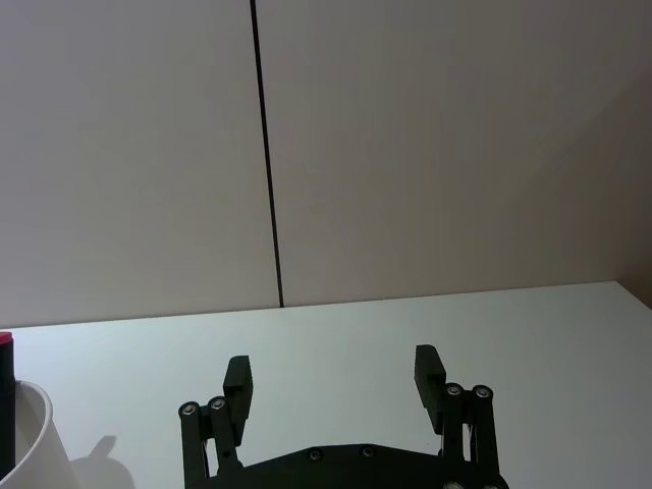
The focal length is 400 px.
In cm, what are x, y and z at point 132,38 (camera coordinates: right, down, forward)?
(-15.6, -16.8, 32.3)

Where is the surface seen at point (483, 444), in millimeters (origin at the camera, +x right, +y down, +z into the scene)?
(53, 67, 134)

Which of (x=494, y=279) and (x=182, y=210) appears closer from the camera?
(x=182, y=210)

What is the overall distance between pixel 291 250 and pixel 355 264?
0.246 ft

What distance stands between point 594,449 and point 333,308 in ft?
0.919

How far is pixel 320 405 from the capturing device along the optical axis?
37.3cm

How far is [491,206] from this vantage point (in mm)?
434

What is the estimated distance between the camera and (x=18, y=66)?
0.329 meters

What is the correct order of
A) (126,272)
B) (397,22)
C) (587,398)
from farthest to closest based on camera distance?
(126,272)
(587,398)
(397,22)

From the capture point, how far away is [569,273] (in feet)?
1.625

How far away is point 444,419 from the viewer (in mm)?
141

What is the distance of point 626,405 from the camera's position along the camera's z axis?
374 mm

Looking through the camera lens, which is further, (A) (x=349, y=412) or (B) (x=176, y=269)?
(B) (x=176, y=269)

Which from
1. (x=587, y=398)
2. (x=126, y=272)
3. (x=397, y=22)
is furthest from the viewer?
(x=126, y=272)

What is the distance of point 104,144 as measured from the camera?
14.49 inches

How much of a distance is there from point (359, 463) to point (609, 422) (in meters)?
0.360

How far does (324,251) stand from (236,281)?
0.108 m

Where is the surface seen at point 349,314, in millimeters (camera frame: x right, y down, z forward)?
(30, 82, 473)

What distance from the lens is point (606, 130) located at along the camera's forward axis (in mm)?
395

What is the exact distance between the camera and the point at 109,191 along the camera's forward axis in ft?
1.292

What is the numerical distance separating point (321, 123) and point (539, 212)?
0.263 meters

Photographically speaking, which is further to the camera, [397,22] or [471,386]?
[471,386]

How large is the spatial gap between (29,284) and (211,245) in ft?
0.702
